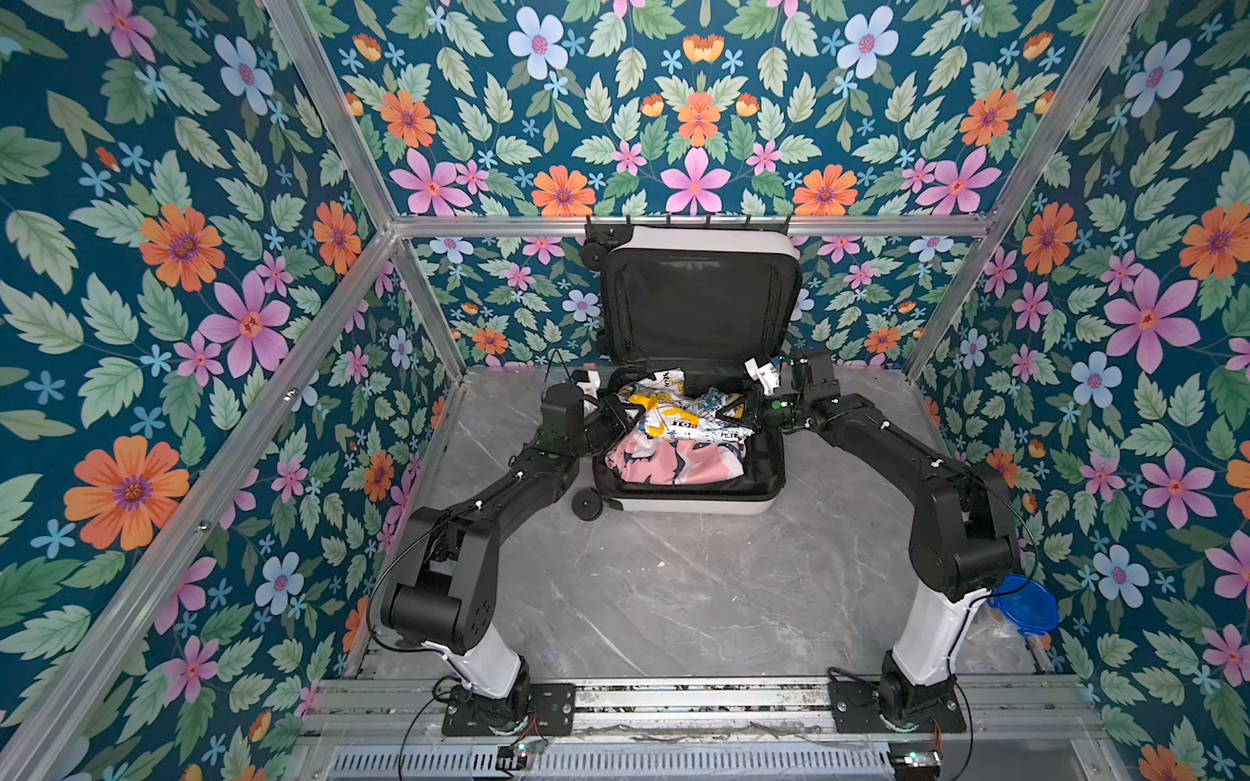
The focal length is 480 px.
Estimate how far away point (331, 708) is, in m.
0.77
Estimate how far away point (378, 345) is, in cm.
94.8
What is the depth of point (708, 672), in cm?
79.3
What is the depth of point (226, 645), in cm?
62.0
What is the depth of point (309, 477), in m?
0.77
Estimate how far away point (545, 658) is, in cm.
80.4
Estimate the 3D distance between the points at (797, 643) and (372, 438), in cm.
87.6
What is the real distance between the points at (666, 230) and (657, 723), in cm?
83.2
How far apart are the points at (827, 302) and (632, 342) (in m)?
0.47
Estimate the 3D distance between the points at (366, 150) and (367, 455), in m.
0.55
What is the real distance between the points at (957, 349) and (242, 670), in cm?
140.9
